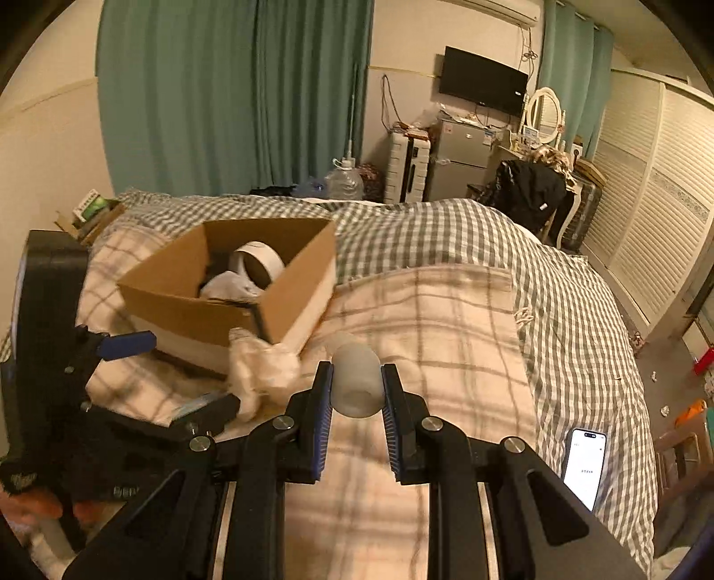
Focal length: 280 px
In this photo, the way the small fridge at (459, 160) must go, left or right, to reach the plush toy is left.
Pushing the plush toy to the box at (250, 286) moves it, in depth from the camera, farther
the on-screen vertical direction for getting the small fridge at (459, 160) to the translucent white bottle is down
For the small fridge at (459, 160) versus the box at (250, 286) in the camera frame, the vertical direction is up.
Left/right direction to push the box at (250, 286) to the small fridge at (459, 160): right.
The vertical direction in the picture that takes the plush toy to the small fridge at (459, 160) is up.
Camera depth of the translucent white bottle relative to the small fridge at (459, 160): closer.
